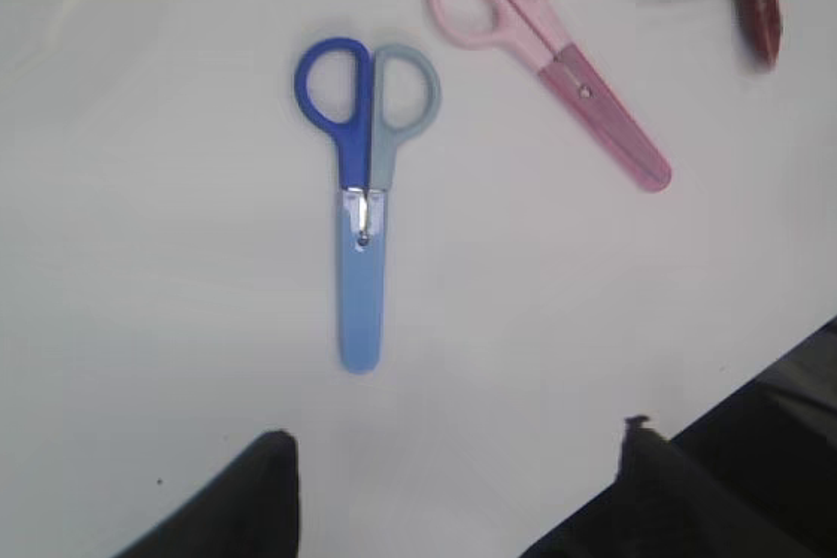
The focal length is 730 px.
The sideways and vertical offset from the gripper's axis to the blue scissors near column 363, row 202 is 3 centimetres to the left and 1 centimetre up.
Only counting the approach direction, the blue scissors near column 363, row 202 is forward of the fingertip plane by 16 centimetres.
